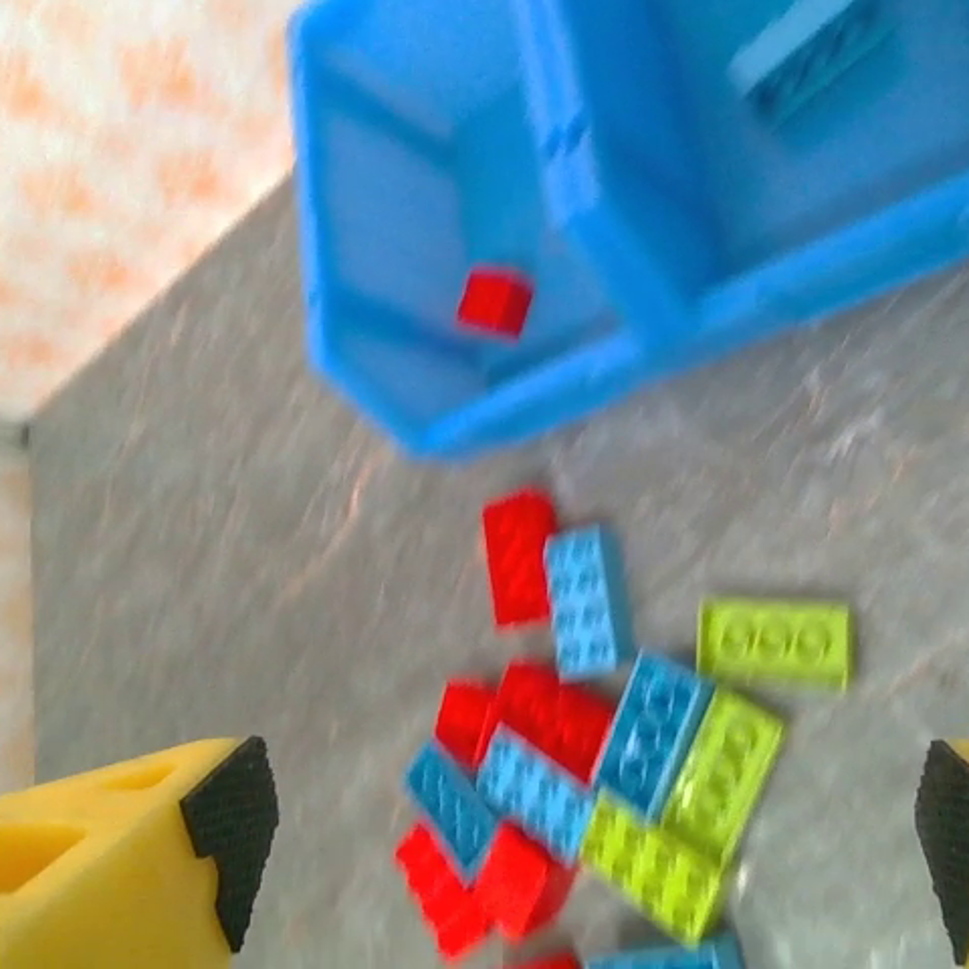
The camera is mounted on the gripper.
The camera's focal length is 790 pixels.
**What lateral offset do the fingertips have to make up to be aligned with the light blue studded brick at pixel (667, 697)? A rough figure will do.**
right by 32 mm

**In this picture, how far from the camera is the stud-up lime green brick at pixel (782, 640)? A rough figure will do.**
324 mm

**How far ahead, along the approach direction, is the blue bin at pixel (572, 142) from the gripper fingers? A rough figure will do.**
246 mm

**Suppose you drive the end effector forward by 100 mm. Would you still come up short of the light blue studded brick at pixel (667, 697)?**
yes

**alignment move for the blue bin at pixel (572, 142)? A rough figure will do.**
left by 8 mm; up by 57 mm

**Which way should I jog the tool to line it up with the stud-up lime green brick at pixel (782, 640), left or right?**
right

